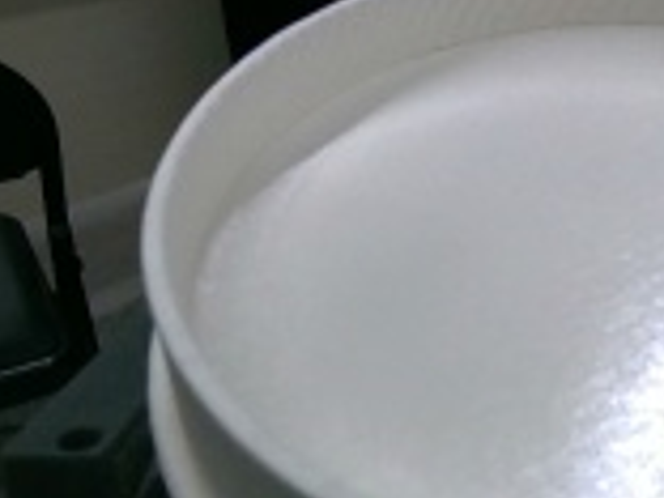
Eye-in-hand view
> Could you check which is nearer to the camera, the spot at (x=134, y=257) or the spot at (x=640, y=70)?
The spot at (x=640, y=70).
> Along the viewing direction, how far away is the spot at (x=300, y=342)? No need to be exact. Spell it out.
Eight centimetres.
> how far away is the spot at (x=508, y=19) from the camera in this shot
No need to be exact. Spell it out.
Eleven centimetres.
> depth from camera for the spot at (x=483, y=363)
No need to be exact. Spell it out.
Eight centimetres.
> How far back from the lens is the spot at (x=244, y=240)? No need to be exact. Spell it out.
Nine centimetres.
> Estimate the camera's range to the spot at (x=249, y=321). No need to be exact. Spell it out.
Eight centimetres.
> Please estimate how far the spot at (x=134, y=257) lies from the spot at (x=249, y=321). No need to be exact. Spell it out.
One hundred eighty-two centimetres.
